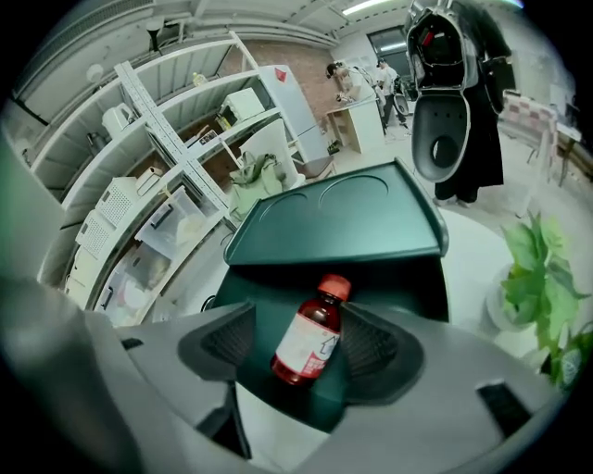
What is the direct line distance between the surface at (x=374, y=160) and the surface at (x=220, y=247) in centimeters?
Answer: 219.6
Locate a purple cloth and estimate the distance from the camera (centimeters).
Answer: Not in the image.
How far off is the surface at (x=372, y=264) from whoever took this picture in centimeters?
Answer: 10.1
